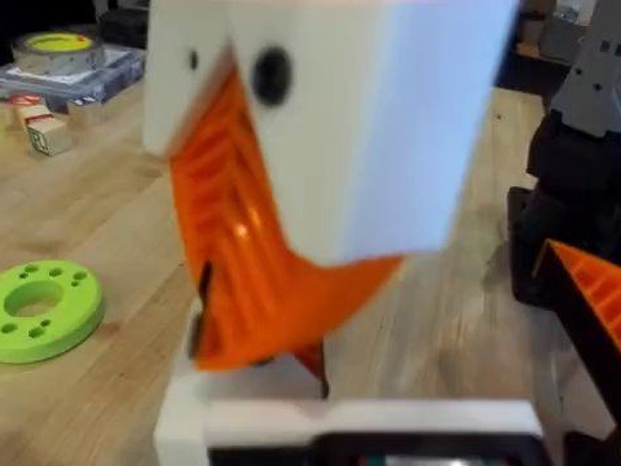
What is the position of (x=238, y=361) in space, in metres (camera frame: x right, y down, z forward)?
(-0.017, 0.030, 0.111)

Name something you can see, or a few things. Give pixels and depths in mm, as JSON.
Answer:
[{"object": "flat green disc", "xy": [32, 308], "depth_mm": 359}]

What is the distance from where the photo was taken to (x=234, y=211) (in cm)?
12.3

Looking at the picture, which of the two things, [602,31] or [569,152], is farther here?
[569,152]

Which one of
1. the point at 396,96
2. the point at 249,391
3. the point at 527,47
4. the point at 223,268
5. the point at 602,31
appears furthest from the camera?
the point at 527,47

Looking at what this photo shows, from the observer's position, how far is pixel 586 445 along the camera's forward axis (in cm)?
30.2

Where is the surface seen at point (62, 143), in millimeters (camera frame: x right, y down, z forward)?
(-281, -102, 542)

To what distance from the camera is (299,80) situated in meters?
0.088

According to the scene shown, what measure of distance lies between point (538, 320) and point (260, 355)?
1.153 ft

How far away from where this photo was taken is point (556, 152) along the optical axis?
39.7 cm

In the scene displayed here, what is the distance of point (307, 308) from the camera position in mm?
107

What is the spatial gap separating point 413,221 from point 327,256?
1.9cm

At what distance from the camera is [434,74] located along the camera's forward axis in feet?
0.273

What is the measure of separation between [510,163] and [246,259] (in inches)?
23.39

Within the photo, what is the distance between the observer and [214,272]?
130 millimetres

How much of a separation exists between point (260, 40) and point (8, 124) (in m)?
0.618

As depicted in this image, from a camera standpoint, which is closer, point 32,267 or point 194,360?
point 194,360

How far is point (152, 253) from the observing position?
0.423 metres
